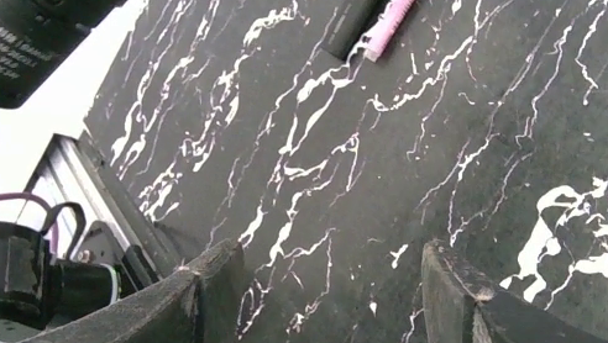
How far from the point at x=341, y=153 is the point at x=129, y=86? Measure in mm.
Answer: The segment joining the point at x=129, y=86 and the point at x=341, y=153 has a length of 354 millimetres.
Tell me if the point at x=341, y=153 is farther away than the point at x=525, y=256. Return a boolean.
Answer: True
the point at x=20, y=31 further than 100 millimetres from cam
Return a boolean.
Answer: True
Which one is farther, camera-wise: the point at x=425, y=233 or the point at x=310, y=30?
Answer: Between the point at x=425, y=233 and the point at x=310, y=30, the object deeper in the scene is the point at x=310, y=30.
is the point at x=17, y=8 behind the point at x=129, y=86 depth-wise
Return a boolean.
Answer: False
